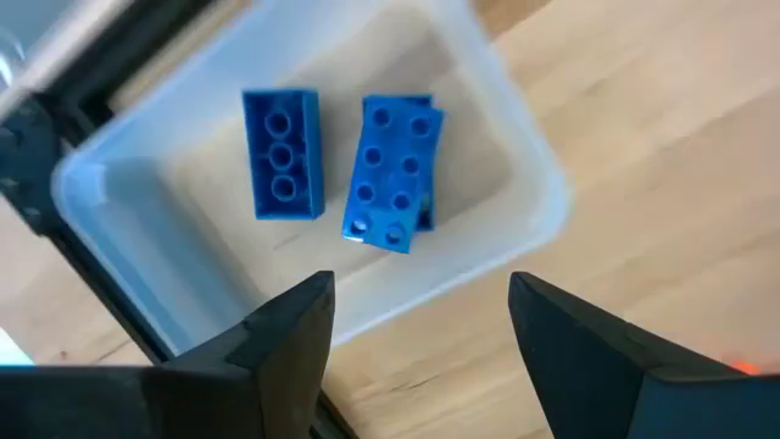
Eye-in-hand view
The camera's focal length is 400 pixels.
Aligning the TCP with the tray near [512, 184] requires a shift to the right.
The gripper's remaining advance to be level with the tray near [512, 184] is 11 cm.
